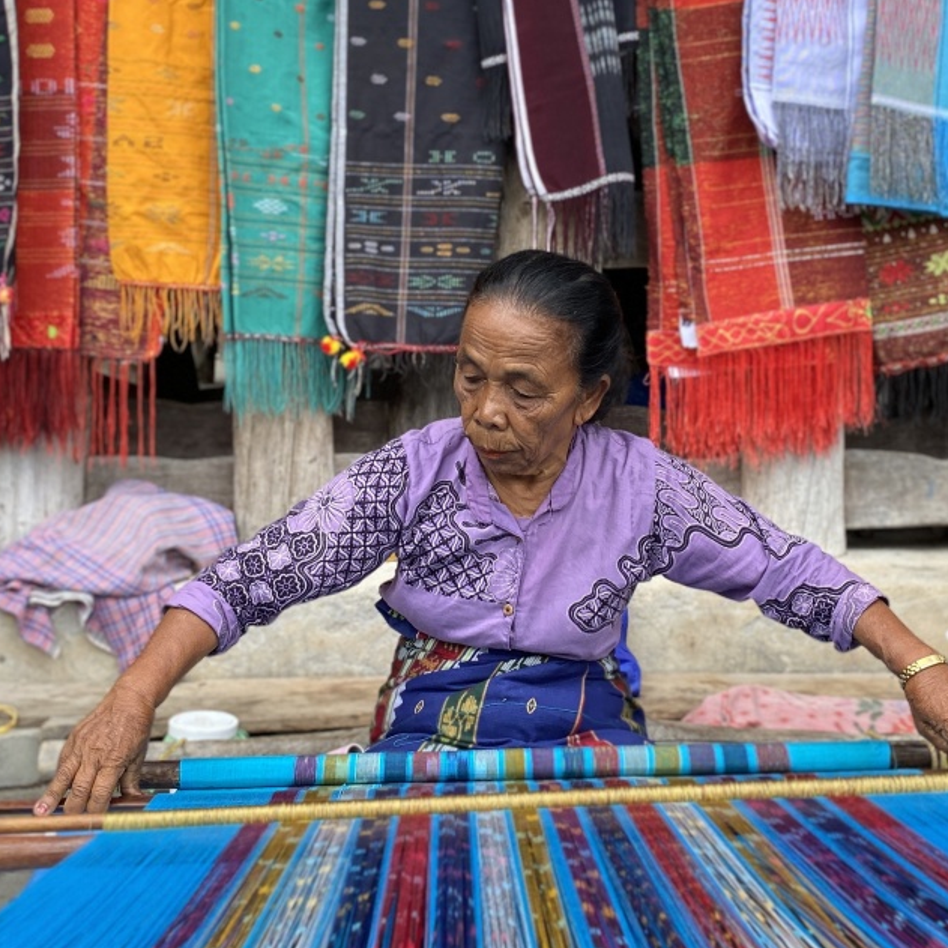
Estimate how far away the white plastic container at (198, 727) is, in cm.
330.1
